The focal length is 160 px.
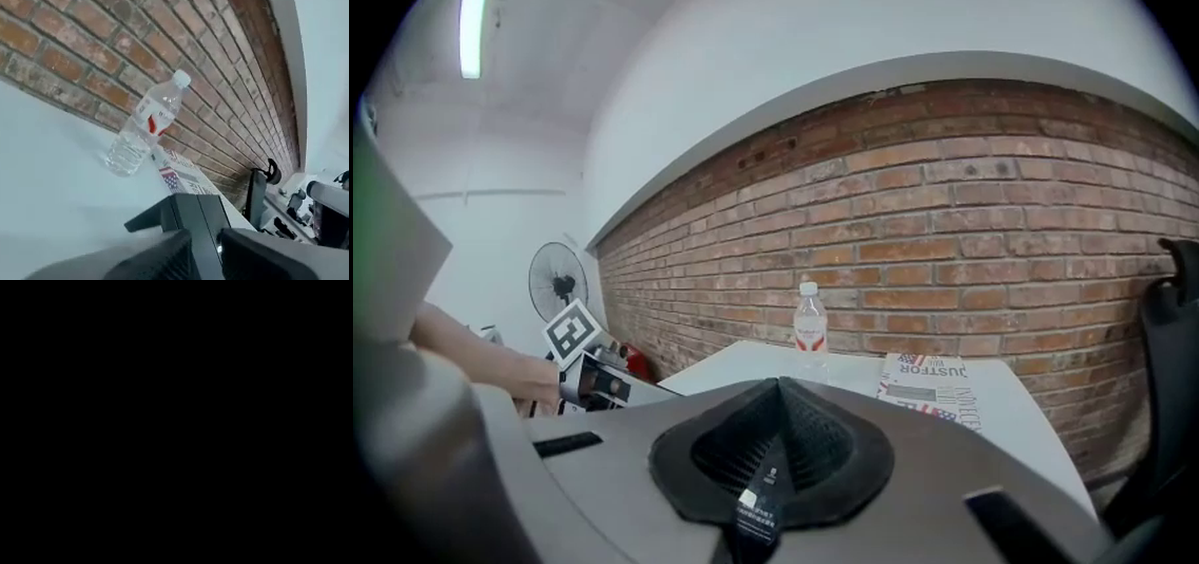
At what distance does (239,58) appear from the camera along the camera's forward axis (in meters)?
0.546

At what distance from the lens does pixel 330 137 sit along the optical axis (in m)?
1.388

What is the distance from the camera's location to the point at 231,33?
0.473 m

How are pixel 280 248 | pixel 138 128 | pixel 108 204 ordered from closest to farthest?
pixel 280 248, pixel 108 204, pixel 138 128

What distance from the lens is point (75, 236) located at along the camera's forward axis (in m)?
0.154

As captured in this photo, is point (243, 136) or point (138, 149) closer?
point (138, 149)

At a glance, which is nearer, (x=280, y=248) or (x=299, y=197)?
(x=280, y=248)

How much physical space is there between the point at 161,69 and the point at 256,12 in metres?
0.425

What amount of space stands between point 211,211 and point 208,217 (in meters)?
0.013

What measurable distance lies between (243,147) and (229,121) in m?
0.284

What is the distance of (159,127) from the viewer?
28.6 centimetres

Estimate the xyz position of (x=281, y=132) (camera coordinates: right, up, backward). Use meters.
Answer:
(0.854, 0.072, -1.095)

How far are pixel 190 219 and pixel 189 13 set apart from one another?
0.499 meters

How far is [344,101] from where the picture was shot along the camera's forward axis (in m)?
0.998

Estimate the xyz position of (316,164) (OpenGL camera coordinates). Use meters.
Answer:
(2.376, -0.382, -2.010)

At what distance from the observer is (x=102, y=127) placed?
1.485ft

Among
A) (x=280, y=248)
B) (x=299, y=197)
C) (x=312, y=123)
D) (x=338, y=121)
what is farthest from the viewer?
(x=299, y=197)

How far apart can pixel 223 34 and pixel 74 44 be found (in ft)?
1.416

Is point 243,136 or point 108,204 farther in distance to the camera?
point 243,136

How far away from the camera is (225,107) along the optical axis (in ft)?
2.120

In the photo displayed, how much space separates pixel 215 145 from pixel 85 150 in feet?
1.903

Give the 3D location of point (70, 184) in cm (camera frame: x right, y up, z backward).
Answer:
(-15.4, -6.1, -21.4)

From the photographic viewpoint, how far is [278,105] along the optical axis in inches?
33.75
